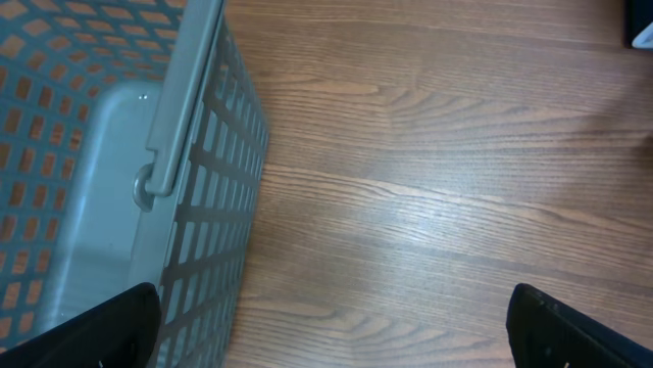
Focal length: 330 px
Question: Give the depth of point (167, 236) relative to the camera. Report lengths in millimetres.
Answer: That's 151 millimetres.

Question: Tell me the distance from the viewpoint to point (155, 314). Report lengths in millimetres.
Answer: Roughly 90 millimetres from the viewpoint.

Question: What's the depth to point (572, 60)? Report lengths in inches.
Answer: About 16.2 inches.

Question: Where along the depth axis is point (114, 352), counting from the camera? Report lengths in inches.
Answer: It's 3.0 inches away.

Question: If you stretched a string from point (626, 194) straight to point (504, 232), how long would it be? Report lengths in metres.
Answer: They're about 0.149 metres apart.

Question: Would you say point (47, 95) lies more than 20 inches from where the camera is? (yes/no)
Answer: No

